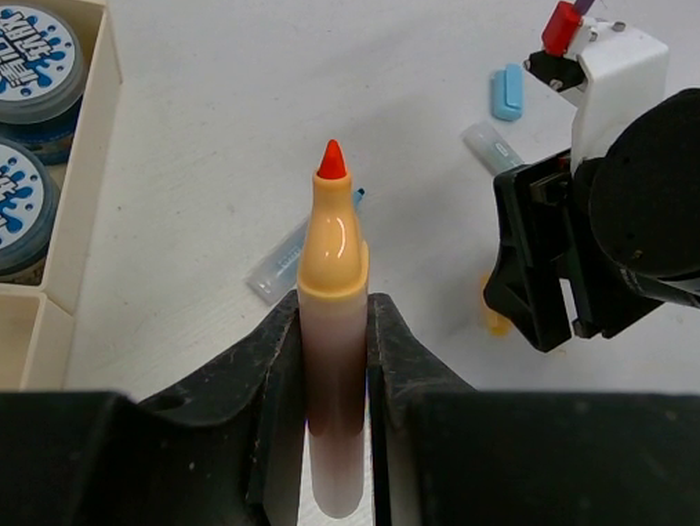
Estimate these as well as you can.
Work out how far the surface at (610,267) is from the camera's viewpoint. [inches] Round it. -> Approximately 10in
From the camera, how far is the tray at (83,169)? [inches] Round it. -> Approximately 12in
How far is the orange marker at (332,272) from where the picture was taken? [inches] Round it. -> Approximately 4in
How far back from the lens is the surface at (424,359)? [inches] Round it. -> Approximately 4in
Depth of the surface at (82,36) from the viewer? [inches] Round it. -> Approximately 12in
